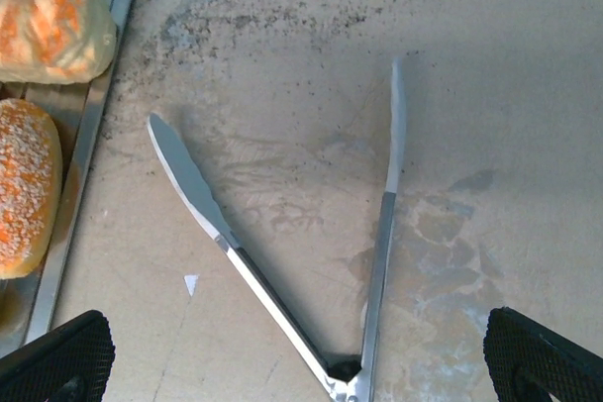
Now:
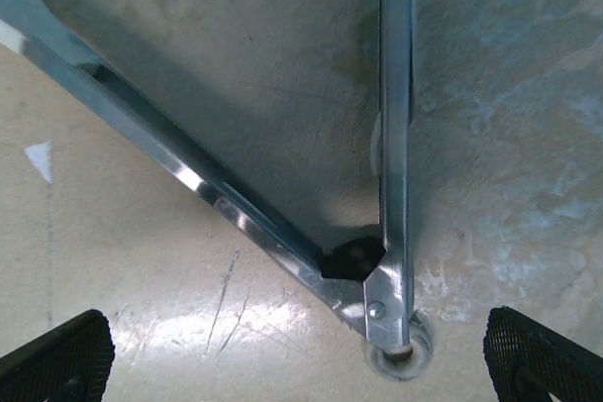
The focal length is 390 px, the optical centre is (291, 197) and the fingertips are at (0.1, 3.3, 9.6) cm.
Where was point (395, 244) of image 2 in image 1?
[367, 363]
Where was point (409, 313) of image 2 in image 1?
out of view
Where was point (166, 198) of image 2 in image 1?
[250, 317]
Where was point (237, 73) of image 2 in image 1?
[302, 262]
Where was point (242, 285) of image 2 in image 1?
[279, 376]
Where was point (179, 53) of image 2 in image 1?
[276, 247]
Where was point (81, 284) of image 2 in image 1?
[188, 357]
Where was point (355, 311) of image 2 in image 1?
[341, 399]
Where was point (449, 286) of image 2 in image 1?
[394, 400]
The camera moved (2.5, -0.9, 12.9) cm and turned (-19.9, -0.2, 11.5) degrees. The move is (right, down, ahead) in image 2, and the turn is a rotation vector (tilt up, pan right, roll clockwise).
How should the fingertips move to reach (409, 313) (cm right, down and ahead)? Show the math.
In image 1: out of view, so can't triangulate
Estimated depth ≈ 12.3 cm
Right of the camera = (x - centre x) × depth / focal length = (409 - 291) × 12.3 / 390 = 3.7 cm
Down from the camera = (y - centre y) × depth / focal length = (313 - 197) × 12.3 / 390 = 3.7 cm
Offset = (right, down, depth) - fingertips = (3.7, 3.7, 12.3) - (0.1, 3.3, 9.6) = (3.6, 0.4, 2.7) cm
Would closing now pinch that exact spot? no
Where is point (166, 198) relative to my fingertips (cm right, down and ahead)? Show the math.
In image 1: (250, 317)
Lens distortion: small
With the camera's turn undone = (250, 317) rotated by (19.9, 0.2, -11.5) degrees = (264, 184)
Parallax in x = 264 - 166 = 98 px
Pixels from centre = 264 - 291 = -27 px
Depth = (focal length × move right - pixels from centre × move ahead) / parallax = (390 × 2.5 - (-27) × 12.9) / 98 = (975 - (-348.3)) / 98 = 1323.3 / 98 = 13.5 cm
Right of the camera = (x - centre x) × depth / focal length = (166 - 291) × 13.5 / 390 = -4.3 cm
Down from the camera = (y - centre y) × depth / focal length = (198 - 197) × 13.5 / 390 = 0.0 cm
Offset = (right, down, depth) - fingertips = (-4.3, 0.0, 13.5) - (0.1, 3.3, 9.6) = (-4.4, -3.3, 3.9) cm
Would closing now pinch that exact spot? no
